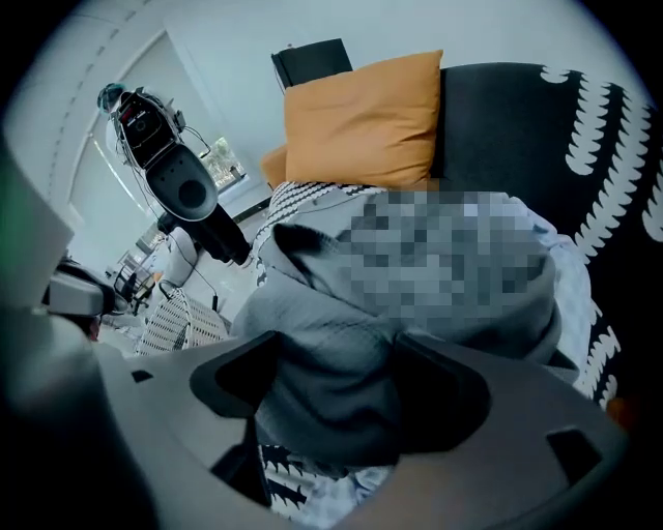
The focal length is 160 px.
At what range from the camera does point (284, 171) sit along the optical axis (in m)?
0.713

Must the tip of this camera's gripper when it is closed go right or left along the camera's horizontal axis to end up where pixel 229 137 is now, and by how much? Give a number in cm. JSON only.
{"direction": "left", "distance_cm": 96.6}

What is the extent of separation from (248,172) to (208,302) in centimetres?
128.2

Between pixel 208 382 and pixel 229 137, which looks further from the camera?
pixel 229 137

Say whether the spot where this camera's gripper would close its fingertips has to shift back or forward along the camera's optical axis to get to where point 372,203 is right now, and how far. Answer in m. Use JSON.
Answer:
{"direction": "forward", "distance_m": 0.104}

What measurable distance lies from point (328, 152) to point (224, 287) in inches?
42.98

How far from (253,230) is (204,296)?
0.746 m

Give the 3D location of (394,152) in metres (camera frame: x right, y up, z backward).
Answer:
(0.133, 0.242, -0.296)

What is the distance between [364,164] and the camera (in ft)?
1.115

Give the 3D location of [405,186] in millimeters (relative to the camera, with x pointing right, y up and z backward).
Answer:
(164, 172, -322)

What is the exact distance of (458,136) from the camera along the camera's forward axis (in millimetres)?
234

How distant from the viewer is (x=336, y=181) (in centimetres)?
42.9

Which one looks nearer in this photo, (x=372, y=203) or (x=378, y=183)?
(x=372, y=203)

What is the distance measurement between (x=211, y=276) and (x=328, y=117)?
1.407 meters

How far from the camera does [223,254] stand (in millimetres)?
1067

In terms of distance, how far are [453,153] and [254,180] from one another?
1729 millimetres

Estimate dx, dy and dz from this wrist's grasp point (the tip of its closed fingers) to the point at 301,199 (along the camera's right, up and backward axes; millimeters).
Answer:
(-94, 254, -374)

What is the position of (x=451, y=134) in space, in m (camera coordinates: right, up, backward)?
(0.266, 0.290, -0.248)

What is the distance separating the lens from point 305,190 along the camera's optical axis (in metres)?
0.526

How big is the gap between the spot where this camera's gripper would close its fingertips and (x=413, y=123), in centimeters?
42.3

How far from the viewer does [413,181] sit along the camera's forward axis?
12.32 inches

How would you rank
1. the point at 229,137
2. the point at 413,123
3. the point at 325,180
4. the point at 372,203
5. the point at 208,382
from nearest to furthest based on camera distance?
1. the point at 208,382
2. the point at 372,203
3. the point at 413,123
4. the point at 325,180
5. the point at 229,137

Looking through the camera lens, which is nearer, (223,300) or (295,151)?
(295,151)

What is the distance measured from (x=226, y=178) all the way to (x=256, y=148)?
0.647 metres

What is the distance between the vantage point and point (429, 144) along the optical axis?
0.276 meters

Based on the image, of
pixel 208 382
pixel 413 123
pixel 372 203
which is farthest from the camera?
pixel 413 123

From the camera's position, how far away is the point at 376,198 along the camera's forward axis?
0.724 feet
